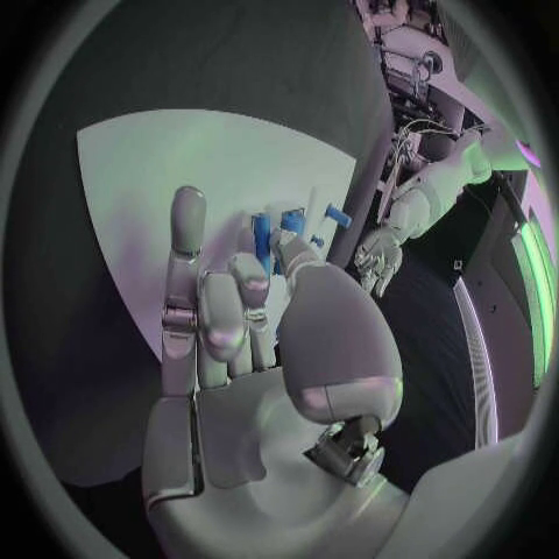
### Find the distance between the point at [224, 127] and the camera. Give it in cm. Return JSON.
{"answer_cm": 8.7}

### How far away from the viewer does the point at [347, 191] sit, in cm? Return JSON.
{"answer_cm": 32.0}

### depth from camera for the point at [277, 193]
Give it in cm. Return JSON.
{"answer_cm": 16.0}

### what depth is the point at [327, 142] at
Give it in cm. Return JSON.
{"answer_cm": 18.2}

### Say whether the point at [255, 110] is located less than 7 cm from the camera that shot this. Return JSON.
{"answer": false}

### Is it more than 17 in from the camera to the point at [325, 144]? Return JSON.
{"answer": false}

